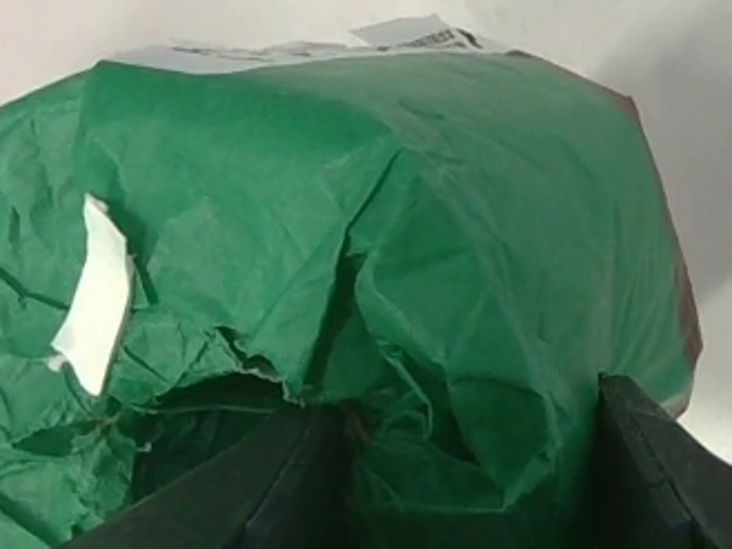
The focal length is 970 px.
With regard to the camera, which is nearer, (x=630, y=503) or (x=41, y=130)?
(x=630, y=503)

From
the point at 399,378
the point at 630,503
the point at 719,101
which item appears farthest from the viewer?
the point at 719,101

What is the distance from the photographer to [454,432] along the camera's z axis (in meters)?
0.111

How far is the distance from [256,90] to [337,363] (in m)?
0.035

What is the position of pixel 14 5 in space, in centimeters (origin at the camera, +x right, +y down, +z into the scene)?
(-16.4, -12.7, 47.8)

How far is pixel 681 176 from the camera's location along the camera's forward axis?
28.5 cm

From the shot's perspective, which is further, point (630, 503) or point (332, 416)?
point (332, 416)

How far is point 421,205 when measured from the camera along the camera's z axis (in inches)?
4.29

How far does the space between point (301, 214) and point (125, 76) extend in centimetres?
3.4

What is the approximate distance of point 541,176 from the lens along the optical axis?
0.132 meters

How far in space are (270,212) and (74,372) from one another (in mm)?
38

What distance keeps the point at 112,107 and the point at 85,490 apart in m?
0.052

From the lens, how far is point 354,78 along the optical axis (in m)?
0.128

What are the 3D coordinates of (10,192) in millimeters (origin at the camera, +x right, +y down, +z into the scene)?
(-48, -11, 139)

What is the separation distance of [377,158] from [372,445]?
0.034 metres

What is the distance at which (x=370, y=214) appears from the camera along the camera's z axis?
4.35 inches

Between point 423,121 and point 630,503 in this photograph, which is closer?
point 630,503

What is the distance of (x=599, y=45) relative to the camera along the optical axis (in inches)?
11.80

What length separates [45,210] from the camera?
0.137 meters

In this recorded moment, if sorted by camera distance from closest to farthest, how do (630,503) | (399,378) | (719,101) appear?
(630,503), (399,378), (719,101)

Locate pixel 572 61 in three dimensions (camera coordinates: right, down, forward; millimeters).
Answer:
(67, -69, 305)

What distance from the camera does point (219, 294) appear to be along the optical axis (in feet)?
0.394

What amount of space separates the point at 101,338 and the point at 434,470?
47 mm
